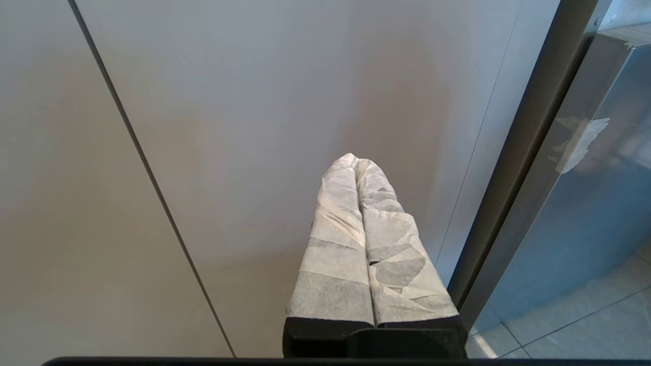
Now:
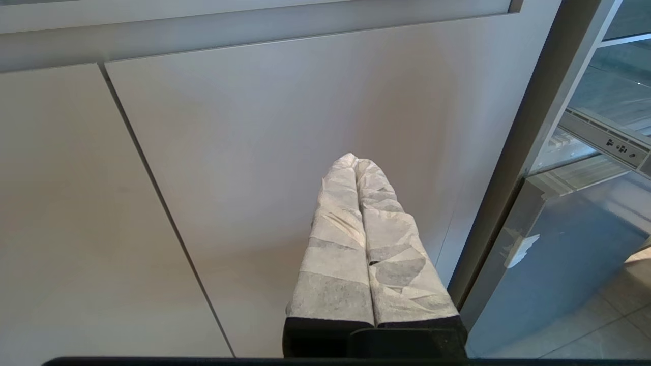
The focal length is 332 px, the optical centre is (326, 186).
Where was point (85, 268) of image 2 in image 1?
out of view
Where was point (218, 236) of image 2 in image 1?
[161, 68]
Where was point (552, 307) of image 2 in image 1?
[591, 259]
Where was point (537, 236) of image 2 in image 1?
[601, 124]
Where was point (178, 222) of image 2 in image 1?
[90, 24]
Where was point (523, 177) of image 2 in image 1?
[584, 41]
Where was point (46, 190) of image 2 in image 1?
out of view
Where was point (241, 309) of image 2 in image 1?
[210, 218]
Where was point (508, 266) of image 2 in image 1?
[558, 176]
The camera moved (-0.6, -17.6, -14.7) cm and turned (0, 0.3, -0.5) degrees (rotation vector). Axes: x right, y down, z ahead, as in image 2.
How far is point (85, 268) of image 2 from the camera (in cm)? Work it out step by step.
Match in image 1: out of view, so can't triangulate
Depth by eye ≈ 40.5 cm
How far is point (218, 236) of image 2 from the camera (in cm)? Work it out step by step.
Match in image 1: (161, 68)
Lens distortion: small
Corrected for the turn = (161, 68) rotated by (0, -0.3, 0.5) degrees = (160, 66)
Parallax in y = 66 − 236 = -170 px
Pixels from centre = 66 − 186 = -120 px
Depth = (focal length × move down − pixels from centre × move ahead) ÷ parallax = (332 × (-17.6) − (-120) × (-14.7)) ÷ (-170) = (-5843.2 − 1764) ÷ (-170) = -7607.2 ÷ (-170) = 44.7 cm
